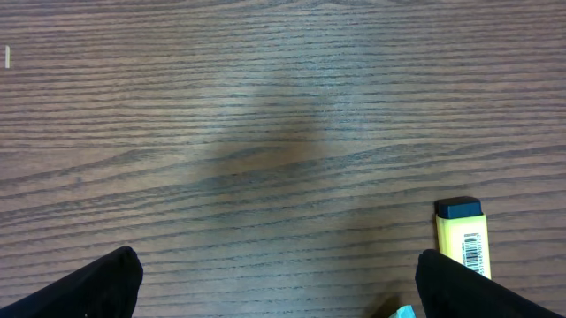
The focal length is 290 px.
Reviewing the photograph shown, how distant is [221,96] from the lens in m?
0.173

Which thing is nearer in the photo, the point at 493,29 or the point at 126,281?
the point at 126,281

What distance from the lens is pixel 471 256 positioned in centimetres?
16.1

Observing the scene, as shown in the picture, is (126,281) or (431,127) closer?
(126,281)

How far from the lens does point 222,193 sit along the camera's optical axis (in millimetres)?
179

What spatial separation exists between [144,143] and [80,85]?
0.176 feet

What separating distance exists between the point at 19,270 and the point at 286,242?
182 millimetres

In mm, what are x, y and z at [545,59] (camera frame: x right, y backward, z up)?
(150, -161, 56)

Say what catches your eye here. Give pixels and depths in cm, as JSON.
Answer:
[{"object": "yellow barcoded stick", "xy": [462, 238], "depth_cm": 16.1}]

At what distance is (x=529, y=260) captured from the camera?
0.175 metres

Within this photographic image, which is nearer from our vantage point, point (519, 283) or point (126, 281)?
point (126, 281)

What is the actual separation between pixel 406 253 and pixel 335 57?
127 mm

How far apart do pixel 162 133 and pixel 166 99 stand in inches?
0.84

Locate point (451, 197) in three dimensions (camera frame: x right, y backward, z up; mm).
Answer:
(104, -173, -24)

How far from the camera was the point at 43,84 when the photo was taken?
6.97 inches

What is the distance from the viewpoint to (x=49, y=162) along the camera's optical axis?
18.2cm

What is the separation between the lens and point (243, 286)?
0.610 feet

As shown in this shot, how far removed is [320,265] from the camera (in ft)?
0.596
